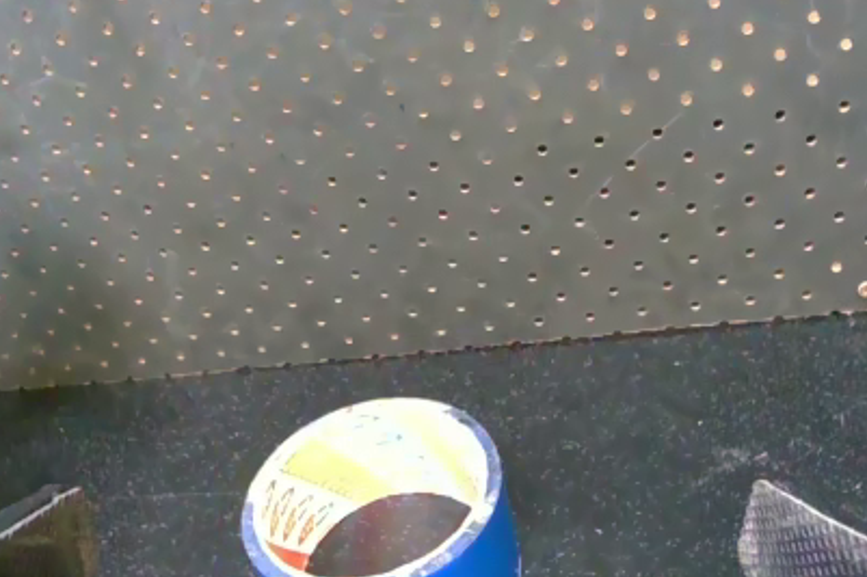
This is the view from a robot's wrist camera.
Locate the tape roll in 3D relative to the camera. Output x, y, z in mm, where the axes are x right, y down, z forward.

(-17, 100, 288)

